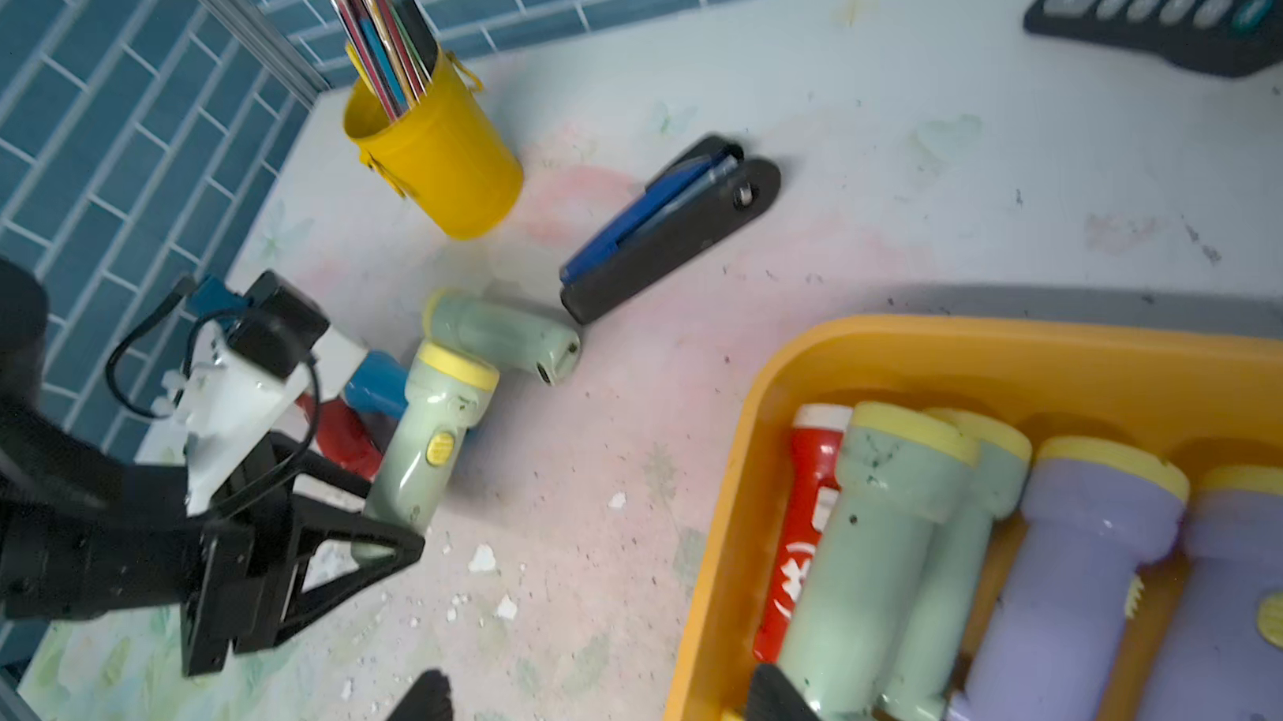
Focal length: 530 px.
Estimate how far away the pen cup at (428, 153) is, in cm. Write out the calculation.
Actual span ≈ 9.7 cm
Edge pixels: (382, 176), (491, 124)
Apparent span = √((491 − 382)² + (176 − 124)²) = 121 px
Distance = focal length × actual span ÷ apparent span = 530 × 9.7 ÷ 121 = 42.5 cm
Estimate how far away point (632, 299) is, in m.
0.39
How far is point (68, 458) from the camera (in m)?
0.19
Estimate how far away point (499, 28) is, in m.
0.60
